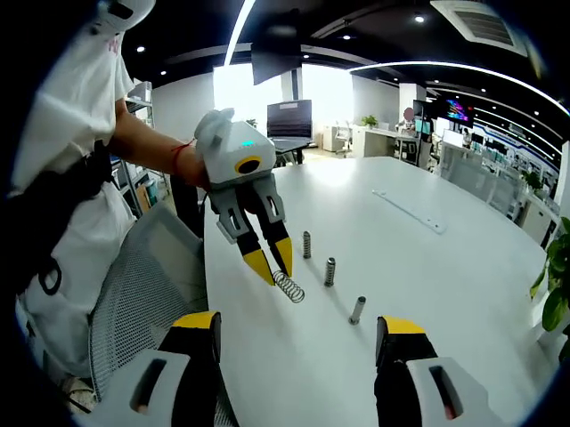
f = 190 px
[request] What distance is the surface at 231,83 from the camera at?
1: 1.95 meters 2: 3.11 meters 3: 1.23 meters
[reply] 2
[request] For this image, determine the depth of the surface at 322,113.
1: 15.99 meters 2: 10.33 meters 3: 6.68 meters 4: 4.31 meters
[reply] 4
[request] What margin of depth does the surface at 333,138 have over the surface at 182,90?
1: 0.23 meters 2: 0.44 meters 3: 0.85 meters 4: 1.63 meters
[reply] 4
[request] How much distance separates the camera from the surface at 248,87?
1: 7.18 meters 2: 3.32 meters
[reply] 2
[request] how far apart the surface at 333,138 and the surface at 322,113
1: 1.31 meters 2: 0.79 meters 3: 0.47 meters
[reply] 2
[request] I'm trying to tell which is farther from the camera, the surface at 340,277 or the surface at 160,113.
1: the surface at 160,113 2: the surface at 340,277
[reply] 1
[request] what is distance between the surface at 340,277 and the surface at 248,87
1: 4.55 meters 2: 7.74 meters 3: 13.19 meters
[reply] 1
